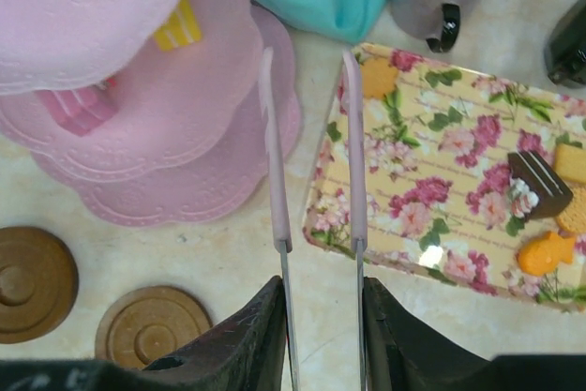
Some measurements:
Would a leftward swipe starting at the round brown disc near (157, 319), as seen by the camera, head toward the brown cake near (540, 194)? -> no
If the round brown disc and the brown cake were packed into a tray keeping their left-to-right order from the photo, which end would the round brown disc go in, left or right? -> left
